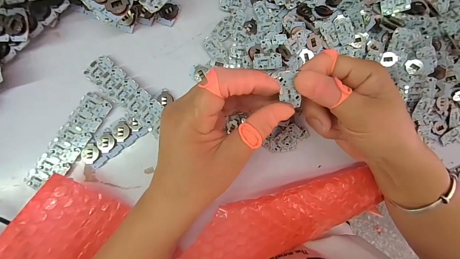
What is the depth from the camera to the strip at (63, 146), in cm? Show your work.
Edges: (102, 97), (35, 189)
Real size across the line of sight ≈ 11.6 cm
Size in pixels = sqrt((102 - 35)^2 + (189 - 97)^2) = 114 px
Focal length ≈ 220 px
Distance from the camera = focal length * real size / size in pixels = 220 * 11.6 / 114 = 22.4 cm
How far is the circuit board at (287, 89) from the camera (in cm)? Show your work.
Edges: (289, 70), (294, 108)
Real size across the line of sight ≈ 3.0 cm
Size in pixels = sqrt((294 - 289)^2 + (108 - 70)^2) = 38 px
Distance from the camera = focal length * real size / size in pixels = 220 * 3.0 / 38 = 17.4 cm
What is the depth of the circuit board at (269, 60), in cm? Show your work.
Edges: (253, 62), (282, 60)
Real size across the line of sight ≈ 3.0 cm
Size in pixels = sqrt((282 - 253)^2 + (62 - 60)^2) = 29 px
Distance from the camera = focal length * real size / size in pixels = 220 * 3.0 / 29 = 22.8 cm
